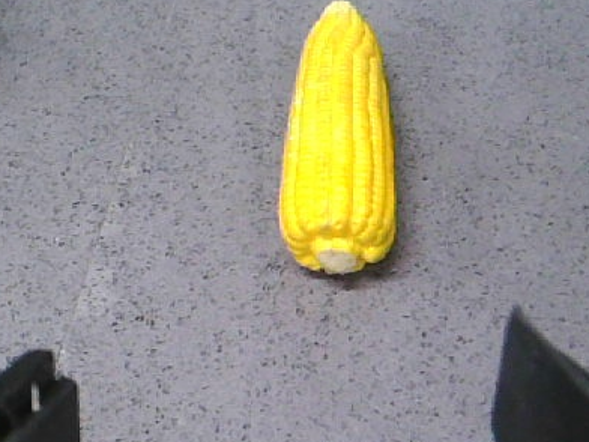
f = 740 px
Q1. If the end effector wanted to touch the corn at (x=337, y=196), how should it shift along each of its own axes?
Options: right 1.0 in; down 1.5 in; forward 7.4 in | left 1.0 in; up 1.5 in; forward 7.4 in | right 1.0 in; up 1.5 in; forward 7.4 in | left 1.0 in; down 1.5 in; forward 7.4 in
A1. right 1.0 in; down 1.5 in; forward 7.4 in

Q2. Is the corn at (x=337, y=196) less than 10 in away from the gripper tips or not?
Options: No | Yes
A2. Yes

